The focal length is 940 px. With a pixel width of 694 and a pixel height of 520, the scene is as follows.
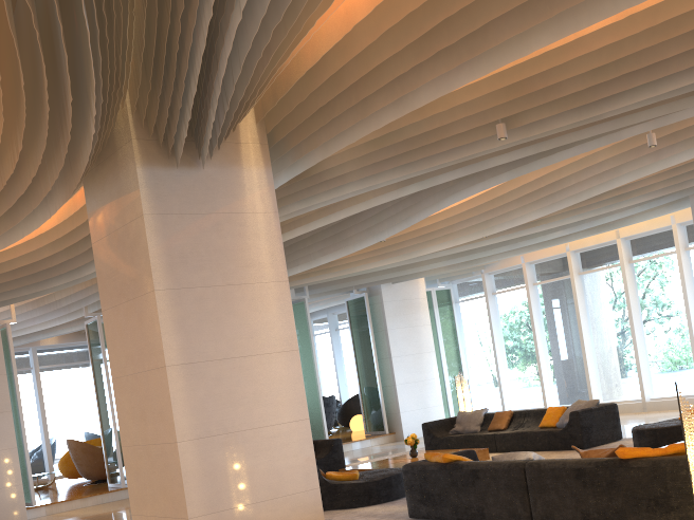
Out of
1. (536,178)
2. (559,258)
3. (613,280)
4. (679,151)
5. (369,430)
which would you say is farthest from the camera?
(369,430)

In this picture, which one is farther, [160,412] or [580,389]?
[580,389]

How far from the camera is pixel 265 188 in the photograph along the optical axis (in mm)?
8588

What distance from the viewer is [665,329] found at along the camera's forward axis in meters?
17.7

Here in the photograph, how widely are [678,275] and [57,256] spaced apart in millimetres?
11046

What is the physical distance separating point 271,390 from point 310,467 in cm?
78

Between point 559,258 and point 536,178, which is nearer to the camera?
point 536,178

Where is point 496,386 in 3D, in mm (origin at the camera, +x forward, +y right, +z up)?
(21845, 3529, -2981)

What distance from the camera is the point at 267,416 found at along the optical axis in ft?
26.8

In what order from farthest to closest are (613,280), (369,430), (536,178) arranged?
(369,430) > (613,280) > (536,178)

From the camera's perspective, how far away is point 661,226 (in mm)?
17478

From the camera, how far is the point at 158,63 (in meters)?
6.80

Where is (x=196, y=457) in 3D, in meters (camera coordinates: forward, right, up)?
(7.75, -1.23, -1.62)

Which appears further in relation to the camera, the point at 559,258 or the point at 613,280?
the point at 559,258

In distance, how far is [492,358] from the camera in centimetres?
2192

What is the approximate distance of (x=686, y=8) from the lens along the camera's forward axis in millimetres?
6834

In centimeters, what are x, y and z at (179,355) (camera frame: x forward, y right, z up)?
(785, -137, -79)

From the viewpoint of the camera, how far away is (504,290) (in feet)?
70.5

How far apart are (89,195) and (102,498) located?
32.1 ft

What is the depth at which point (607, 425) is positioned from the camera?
13400 mm

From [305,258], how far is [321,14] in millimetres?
9803

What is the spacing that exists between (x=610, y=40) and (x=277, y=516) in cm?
479

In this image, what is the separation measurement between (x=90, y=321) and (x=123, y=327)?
10149 millimetres
